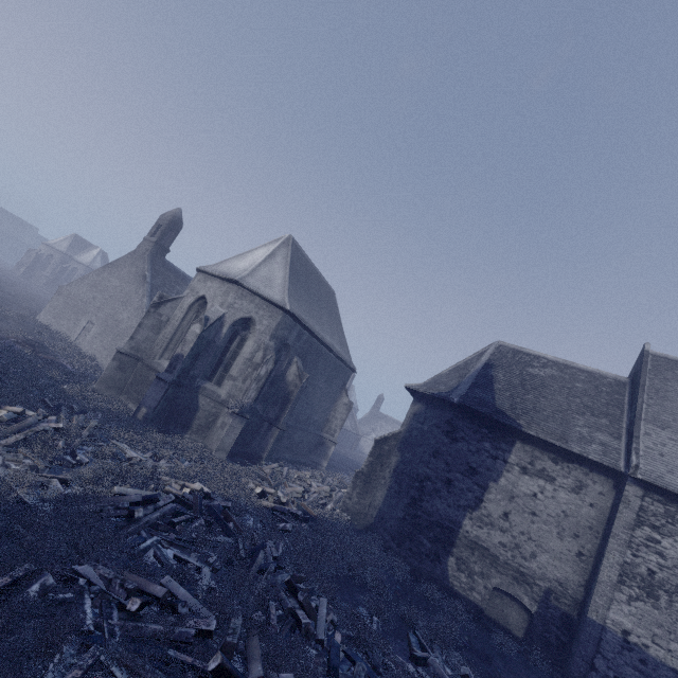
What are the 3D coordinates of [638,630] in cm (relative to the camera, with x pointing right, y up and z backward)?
(891, -869, -1009)

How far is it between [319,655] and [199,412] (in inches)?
437

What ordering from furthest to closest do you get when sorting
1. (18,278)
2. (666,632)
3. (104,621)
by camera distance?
(18,278), (666,632), (104,621)

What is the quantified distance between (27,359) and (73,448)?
27.2ft

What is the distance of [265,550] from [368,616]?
9.69 feet

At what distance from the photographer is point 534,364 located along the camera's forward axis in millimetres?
16938

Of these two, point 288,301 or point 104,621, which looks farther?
point 288,301

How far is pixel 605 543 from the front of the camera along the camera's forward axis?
11258 millimetres

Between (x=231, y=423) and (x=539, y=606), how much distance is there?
43.4ft

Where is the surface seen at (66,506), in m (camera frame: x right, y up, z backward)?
(-5.28, -3.25, -6.56)

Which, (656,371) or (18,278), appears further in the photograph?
(18,278)

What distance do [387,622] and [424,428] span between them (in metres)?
8.43

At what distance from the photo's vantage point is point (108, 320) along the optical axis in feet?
80.1

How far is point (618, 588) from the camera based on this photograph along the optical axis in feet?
34.8

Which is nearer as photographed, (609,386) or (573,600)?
(573,600)

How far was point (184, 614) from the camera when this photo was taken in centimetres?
540

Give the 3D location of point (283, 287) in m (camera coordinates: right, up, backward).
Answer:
(-2.90, 2.68, -17.70)

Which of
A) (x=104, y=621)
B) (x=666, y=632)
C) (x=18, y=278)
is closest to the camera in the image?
(x=104, y=621)

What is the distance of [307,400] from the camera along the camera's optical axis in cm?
2141

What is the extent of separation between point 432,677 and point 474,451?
839cm

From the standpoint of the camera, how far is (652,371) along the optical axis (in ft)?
48.6

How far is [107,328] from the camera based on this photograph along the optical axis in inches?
945

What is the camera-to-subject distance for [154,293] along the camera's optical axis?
82.0 feet
